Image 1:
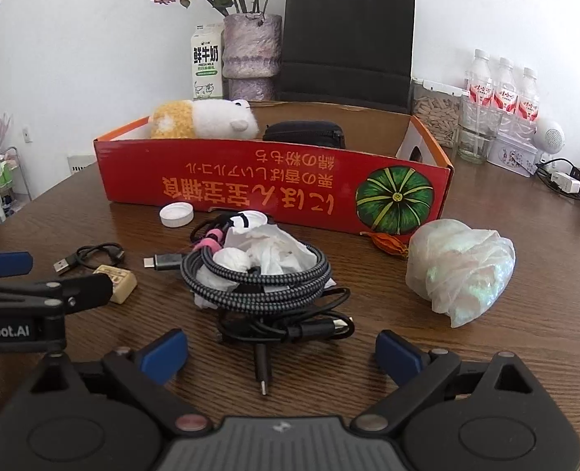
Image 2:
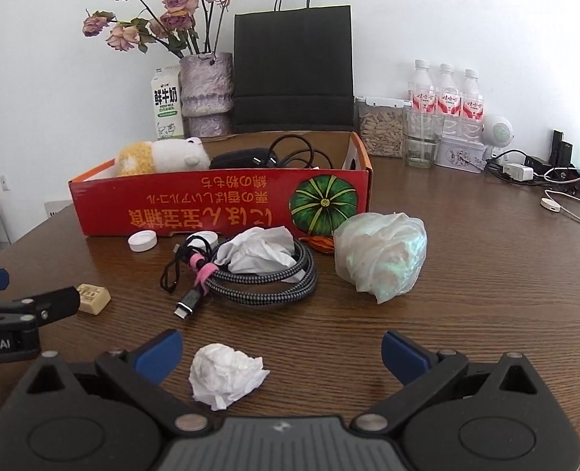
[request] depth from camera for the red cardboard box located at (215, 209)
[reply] The range from the camera to the red cardboard box located at (215, 209) is 27.8 centimeters.
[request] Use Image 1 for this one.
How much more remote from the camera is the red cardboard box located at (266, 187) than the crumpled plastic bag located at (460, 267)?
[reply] The red cardboard box located at (266, 187) sits deeper in the scene than the crumpled plastic bag located at (460, 267), by 9.7 centimeters.
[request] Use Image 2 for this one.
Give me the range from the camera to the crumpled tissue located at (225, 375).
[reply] The z-distance from the camera to the crumpled tissue located at (225, 375) is 13.5 centimeters.
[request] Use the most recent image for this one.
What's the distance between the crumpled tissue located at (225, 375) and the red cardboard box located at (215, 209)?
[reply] A straight line from the crumpled tissue located at (225, 375) to the red cardboard box located at (215, 209) would be 17.4 centimeters long.
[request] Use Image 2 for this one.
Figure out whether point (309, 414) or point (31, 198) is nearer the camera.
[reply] Of point (309, 414) and point (31, 198), the one nearer the lens is point (309, 414).
